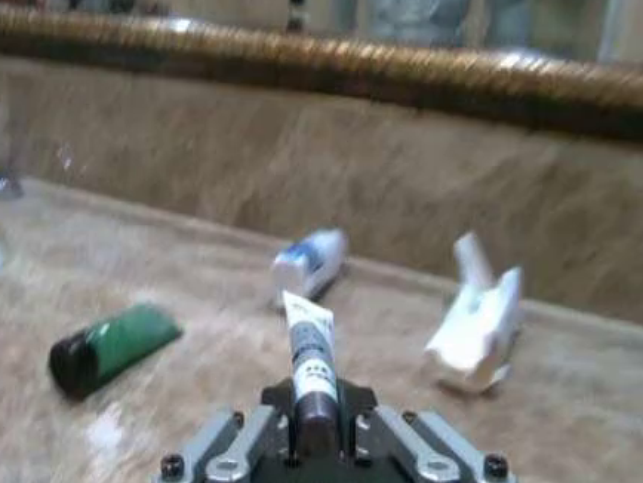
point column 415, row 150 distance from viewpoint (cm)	51
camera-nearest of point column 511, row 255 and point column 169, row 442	point column 169, row 442
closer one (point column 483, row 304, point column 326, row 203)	point column 483, row 304
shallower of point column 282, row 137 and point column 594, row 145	point column 594, row 145
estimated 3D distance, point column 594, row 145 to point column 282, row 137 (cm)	31
